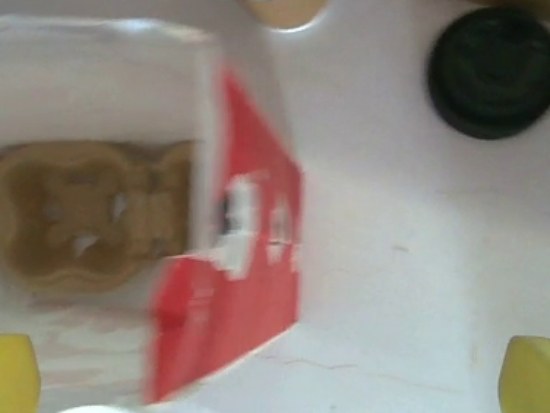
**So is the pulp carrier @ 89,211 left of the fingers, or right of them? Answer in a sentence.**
The side of the gripper that the pulp carrier @ 89,211 is on is the left.

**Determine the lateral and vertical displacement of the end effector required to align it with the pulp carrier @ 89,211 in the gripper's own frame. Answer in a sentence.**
In gripper coordinates, pointing the fingers straight at the pulp carrier @ 89,211 calls for a shift of 129 mm to the left and 148 mm down.

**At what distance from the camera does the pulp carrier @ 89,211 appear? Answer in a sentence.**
The z-distance from the camera to the pulp carrier @ 89,211 is 416 mm.

